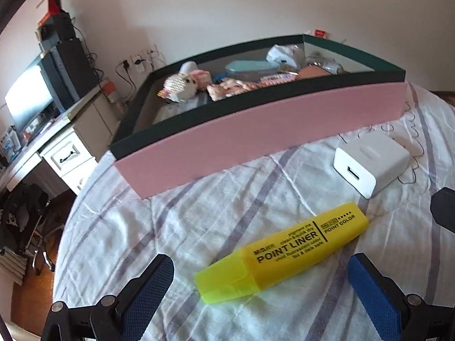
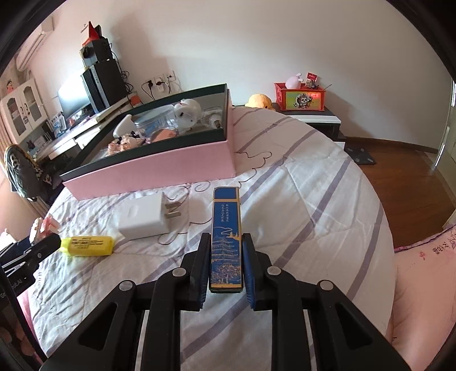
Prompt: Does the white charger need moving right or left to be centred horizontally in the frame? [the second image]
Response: right

